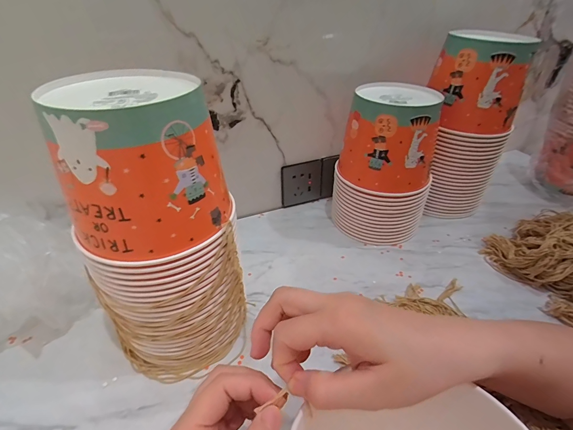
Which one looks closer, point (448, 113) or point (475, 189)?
point (448, 113)

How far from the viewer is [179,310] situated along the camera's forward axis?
0.32 meters

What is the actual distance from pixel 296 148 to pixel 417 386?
0.46 metres

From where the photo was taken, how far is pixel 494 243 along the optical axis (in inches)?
20.65

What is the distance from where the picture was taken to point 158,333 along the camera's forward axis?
337 millimetres

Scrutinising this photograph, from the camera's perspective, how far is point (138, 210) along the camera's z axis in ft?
0.84

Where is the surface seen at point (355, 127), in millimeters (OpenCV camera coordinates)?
(106, -135, 477)

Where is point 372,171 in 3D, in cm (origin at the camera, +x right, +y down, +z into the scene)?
(13.3, -6.7, 48.2)

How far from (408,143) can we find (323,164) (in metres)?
0.20

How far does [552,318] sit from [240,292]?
16.57 inches

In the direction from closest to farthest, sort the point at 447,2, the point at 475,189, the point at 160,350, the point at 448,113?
the point at 160,350, the point at 448,113, the point at 475,189, the point at 447,2

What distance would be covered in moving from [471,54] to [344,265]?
1.242 feet

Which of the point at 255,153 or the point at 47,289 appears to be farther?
the point at 255,153

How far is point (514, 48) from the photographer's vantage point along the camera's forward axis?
1.442 ft

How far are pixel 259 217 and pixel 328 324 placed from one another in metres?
0.42

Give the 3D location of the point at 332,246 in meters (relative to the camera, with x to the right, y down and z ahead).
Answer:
(0.081, 0.055, 0.549)

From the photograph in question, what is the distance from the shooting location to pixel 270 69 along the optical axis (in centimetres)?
48.7

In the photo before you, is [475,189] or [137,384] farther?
[475,189]

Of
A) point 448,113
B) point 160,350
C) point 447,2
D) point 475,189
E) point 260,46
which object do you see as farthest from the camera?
point 447,2

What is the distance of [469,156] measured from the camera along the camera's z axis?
53.9 centimetres

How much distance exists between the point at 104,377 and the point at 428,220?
0.57 meters

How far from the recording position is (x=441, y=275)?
1.616 ft

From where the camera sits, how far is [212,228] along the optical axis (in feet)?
1.01
